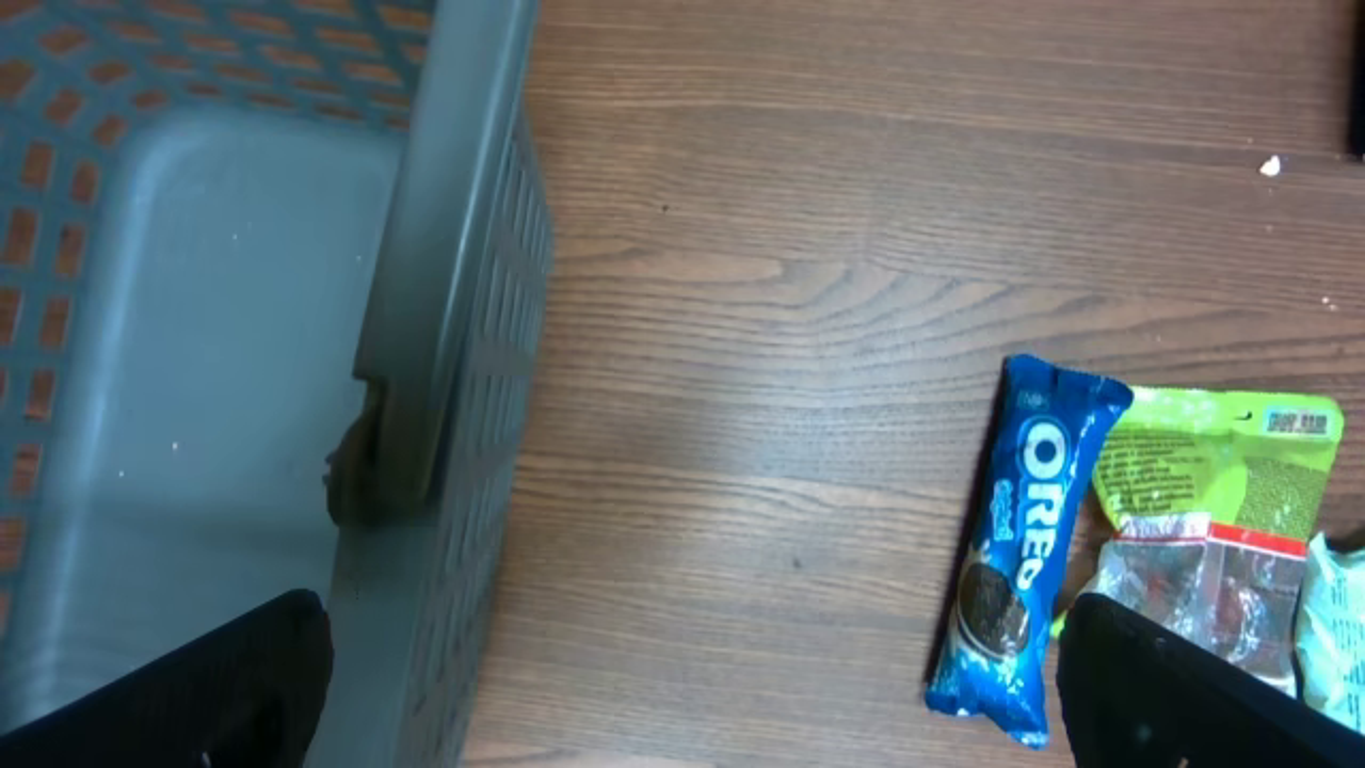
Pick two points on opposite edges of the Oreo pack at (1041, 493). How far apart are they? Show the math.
Physical size ≈ 18.6 cm
Endpoints: (986, 713), (1072, 372)
Size in pixels = √((1072 - 986)² + (713 - 372)²) = 352 px
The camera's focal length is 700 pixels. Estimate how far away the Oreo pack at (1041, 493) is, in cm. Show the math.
Depth = focal length × physical size / size in pixels = 700 × 18.6 / 352 = 37.0 cm
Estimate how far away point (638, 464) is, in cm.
38.7
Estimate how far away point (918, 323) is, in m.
0.39
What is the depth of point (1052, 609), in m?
0.38
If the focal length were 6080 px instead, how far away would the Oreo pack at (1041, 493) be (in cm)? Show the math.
Depth = focal length × physical size / size in pixels = 6080 × 18.6 / 352 = 321.3 cm
